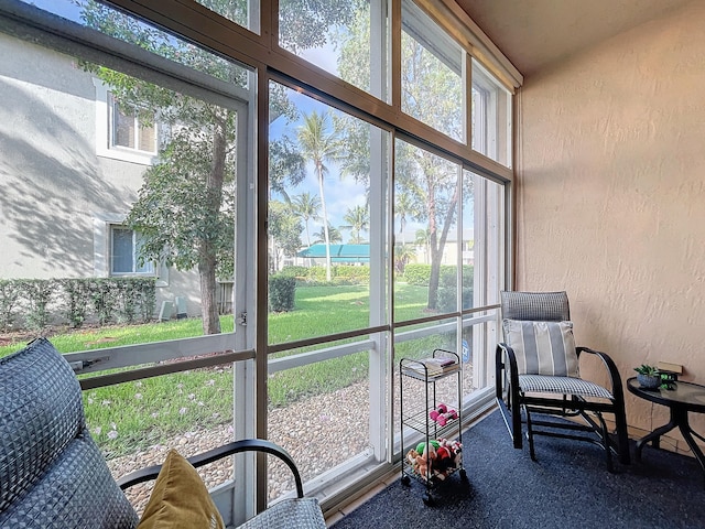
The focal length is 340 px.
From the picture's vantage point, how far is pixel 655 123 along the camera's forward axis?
8.60ft

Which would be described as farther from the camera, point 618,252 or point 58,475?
point 618,252

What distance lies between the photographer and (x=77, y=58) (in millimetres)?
1126

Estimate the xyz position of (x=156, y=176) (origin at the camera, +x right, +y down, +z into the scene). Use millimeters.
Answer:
(-755, -338, 1310)

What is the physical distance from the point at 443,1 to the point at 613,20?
4.66ft

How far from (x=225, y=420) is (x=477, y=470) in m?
1.60

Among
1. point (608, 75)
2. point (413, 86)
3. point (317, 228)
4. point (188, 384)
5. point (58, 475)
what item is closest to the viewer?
point (58, 475)

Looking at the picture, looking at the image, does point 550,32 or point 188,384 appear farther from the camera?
point 550,32

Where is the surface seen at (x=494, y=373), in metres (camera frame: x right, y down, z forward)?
(1.38, 1.06, 3.30)

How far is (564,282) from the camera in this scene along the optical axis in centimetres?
306

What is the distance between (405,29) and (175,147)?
6.08 feet

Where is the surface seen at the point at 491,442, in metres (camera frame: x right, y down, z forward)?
(1.01, 1.29, 2.46)

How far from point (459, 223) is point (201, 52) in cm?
218

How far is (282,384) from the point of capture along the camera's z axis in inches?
66.1

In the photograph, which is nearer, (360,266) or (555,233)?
(360,266)

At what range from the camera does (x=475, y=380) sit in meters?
3.16

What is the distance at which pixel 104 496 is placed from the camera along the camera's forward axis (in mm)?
766

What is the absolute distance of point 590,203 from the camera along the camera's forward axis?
291 centimetres

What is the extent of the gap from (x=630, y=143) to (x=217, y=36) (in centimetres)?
310

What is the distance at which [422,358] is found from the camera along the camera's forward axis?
2.46 m

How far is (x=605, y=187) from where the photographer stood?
112 inches

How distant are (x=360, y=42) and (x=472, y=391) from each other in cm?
288

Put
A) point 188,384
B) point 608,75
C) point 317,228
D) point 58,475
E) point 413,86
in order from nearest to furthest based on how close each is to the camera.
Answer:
1. point 58,475
2. point 188,384
3. point 317,228
4. point 413,86
5. point 608,75
